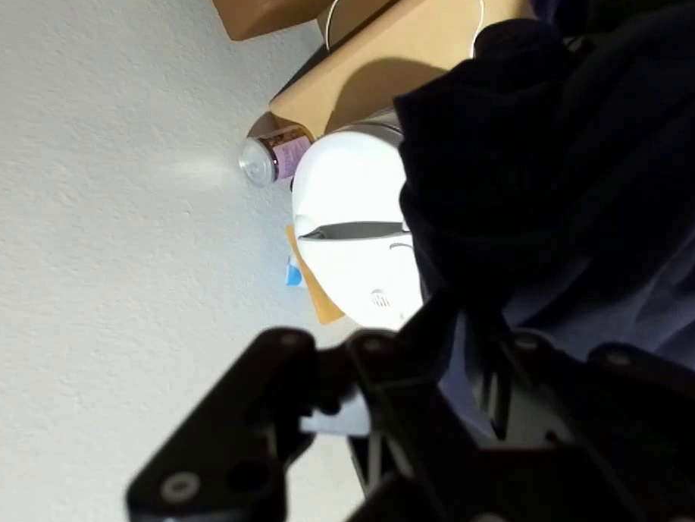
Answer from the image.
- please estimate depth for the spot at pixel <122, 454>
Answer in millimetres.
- It's roughly 790 mm from the lens.
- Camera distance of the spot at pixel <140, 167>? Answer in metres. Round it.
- It's 0.87 m away.
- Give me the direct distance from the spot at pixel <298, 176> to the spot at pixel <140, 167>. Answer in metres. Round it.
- 0.32 m or so.
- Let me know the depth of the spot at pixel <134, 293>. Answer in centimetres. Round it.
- Roughly 84 cm from the viewpoint.
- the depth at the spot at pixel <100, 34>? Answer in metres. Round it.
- 0.86 m.
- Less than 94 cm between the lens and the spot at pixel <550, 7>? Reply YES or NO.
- YES
